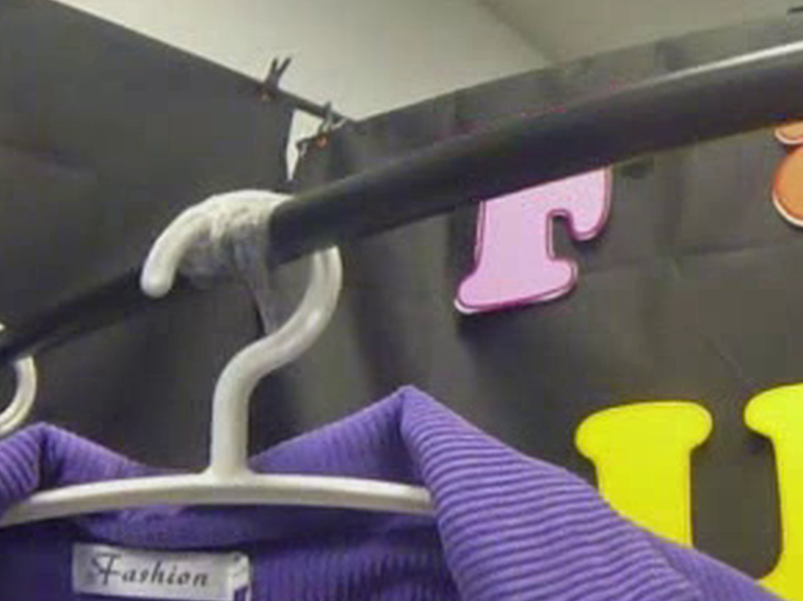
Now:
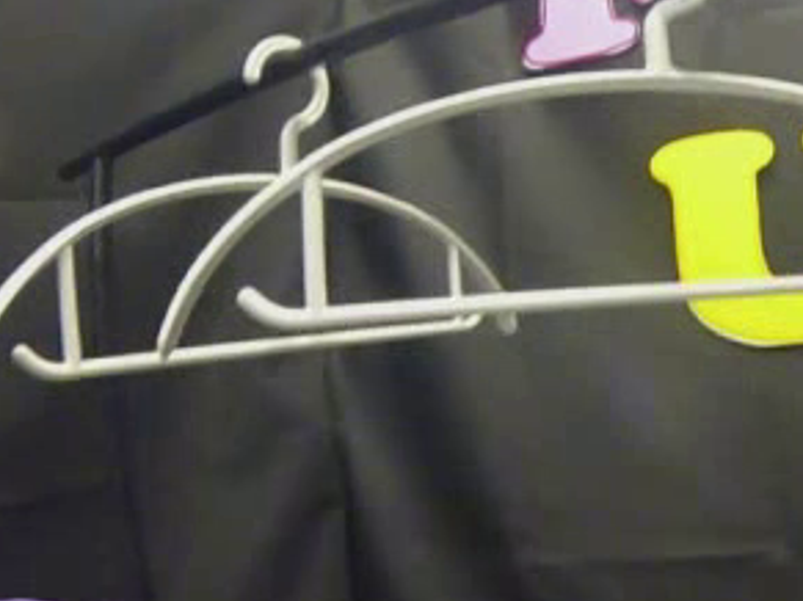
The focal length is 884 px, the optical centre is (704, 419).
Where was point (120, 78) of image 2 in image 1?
[39, 277]
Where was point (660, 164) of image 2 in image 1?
[588, 435]
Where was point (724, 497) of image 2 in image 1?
out of view
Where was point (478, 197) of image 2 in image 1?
hidden
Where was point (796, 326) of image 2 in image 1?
out of view
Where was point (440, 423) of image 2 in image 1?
out of view
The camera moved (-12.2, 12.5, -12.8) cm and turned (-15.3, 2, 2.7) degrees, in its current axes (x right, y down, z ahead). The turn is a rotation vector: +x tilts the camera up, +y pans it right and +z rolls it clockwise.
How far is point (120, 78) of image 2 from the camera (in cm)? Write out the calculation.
In image 1: (39, 277)
Lens distortion: too large to triangulate
Depth by eye ≈ 90.9 cm
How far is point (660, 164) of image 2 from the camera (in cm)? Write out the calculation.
In image 1: (588, 435)
Lens distortion: too large to triangulate
Depth by eye ≈ 109.5 cm
